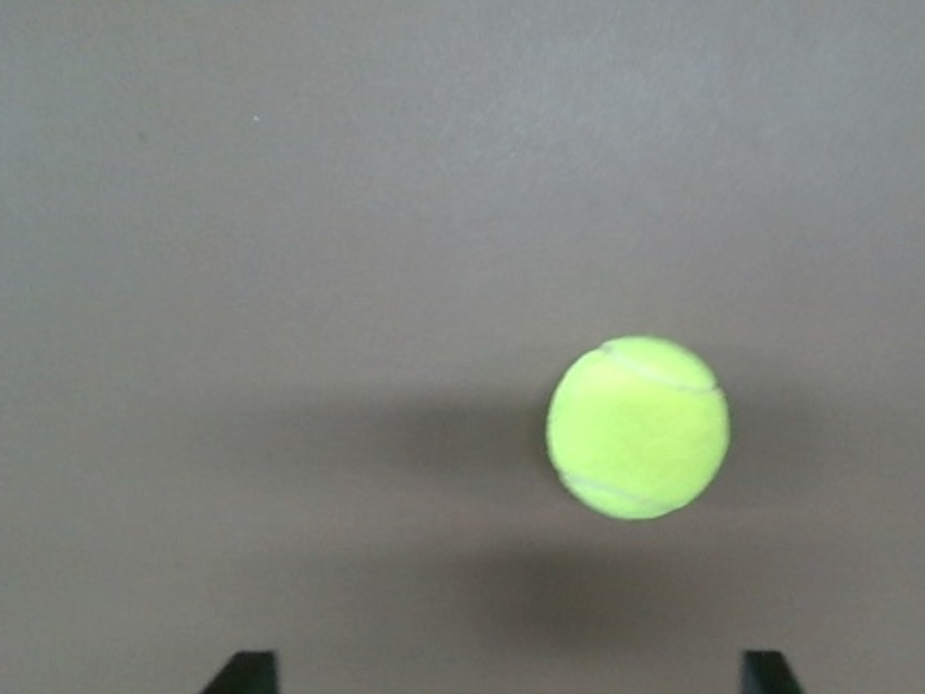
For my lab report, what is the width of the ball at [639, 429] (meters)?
0.06
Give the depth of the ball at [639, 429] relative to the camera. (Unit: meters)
0.28
